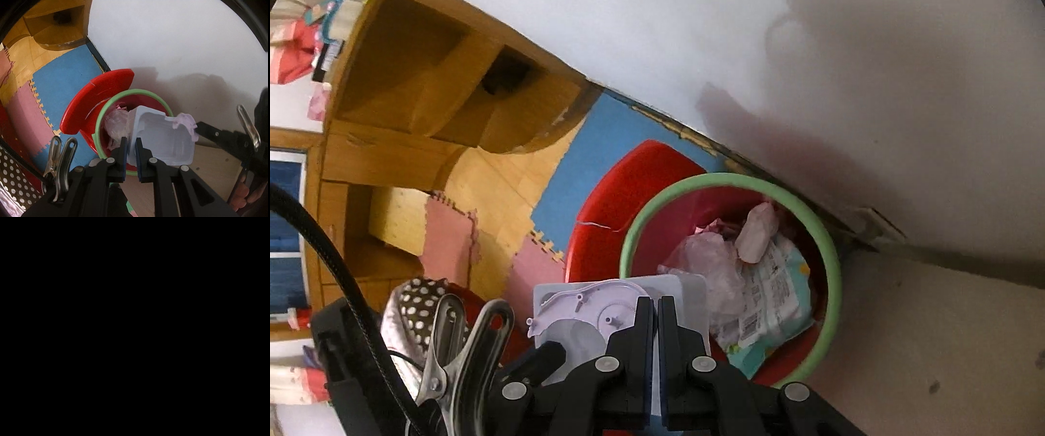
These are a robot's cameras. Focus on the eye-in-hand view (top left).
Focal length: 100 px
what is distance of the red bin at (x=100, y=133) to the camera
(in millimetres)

279 millimetres

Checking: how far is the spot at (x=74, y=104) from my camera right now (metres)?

0.230 metres

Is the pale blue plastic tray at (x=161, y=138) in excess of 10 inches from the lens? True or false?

False

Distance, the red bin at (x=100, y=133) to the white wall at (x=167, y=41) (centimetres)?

32.7 centimetres

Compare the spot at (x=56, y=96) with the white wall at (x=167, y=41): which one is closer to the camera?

The white wall at (x=167, y=41)

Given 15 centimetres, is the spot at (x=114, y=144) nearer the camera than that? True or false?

False

